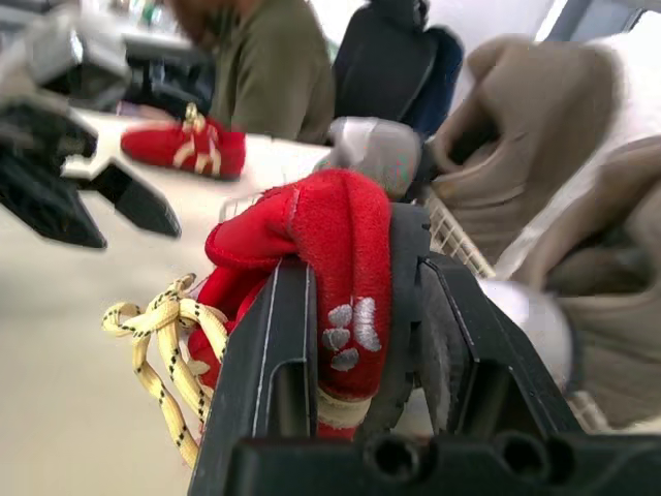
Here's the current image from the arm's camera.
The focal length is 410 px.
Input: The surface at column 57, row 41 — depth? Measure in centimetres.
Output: 21.2 cm
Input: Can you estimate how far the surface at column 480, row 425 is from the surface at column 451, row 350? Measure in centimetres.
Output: 1.3 cm
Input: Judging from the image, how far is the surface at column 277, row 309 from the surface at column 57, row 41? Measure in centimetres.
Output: 22.8 cm
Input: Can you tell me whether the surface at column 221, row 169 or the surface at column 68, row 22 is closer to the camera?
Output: The surface at column 68, row 22
